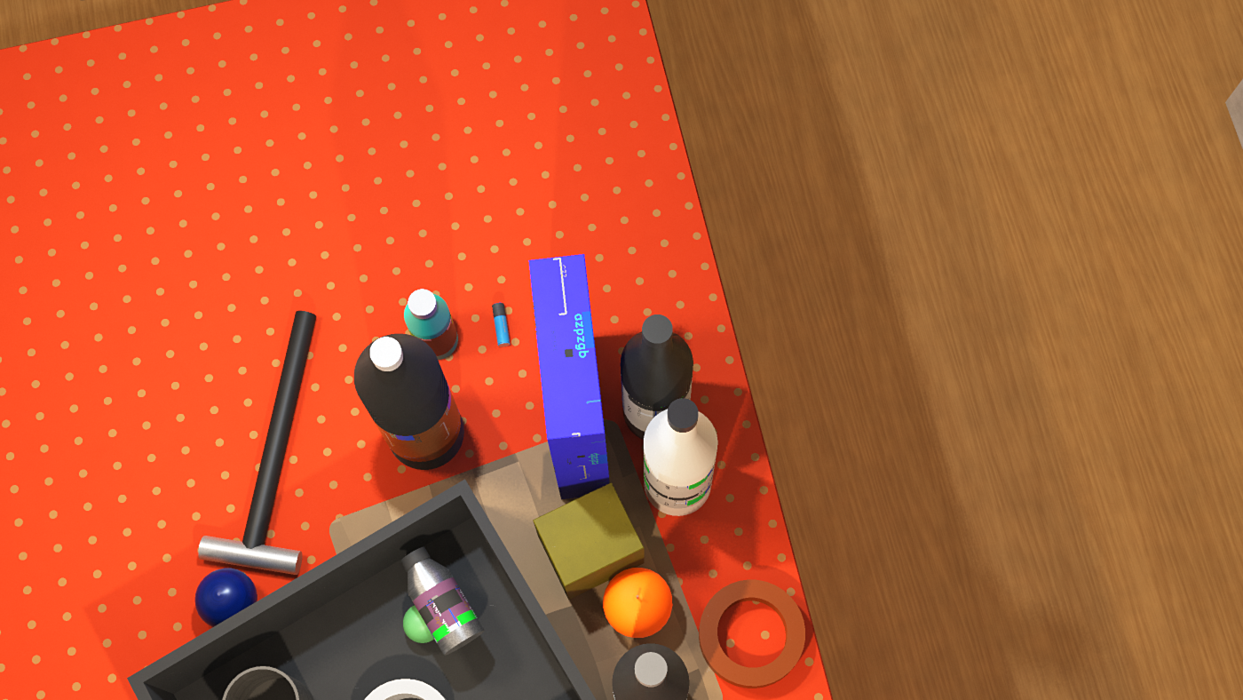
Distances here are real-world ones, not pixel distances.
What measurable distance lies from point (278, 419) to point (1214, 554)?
159.6cm

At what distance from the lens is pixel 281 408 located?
1.92m

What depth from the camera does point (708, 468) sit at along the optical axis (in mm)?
1737

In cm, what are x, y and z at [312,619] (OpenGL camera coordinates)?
(-34.2, -29.7, -187.2)

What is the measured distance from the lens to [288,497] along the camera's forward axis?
191.7 cm

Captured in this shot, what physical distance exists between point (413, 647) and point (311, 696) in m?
0.12

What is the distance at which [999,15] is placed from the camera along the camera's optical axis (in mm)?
3032

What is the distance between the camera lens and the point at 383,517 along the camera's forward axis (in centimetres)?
190.8

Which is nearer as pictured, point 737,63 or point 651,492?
point 651,492

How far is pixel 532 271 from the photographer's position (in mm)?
1700

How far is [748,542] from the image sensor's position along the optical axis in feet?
6.21

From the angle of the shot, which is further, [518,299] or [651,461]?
[518,299]

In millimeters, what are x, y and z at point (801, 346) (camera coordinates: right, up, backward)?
(303, 7, -2855)

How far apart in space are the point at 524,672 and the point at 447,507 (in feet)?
0.67

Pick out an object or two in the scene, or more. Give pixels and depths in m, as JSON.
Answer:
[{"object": "ball", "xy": [224, 595], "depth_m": 1.818}, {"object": "bottle", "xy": [679, 458], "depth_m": 1.701}]

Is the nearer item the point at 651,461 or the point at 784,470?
the point at 651,461

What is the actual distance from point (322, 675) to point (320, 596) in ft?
0.30

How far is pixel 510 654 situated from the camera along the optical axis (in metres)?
1.86
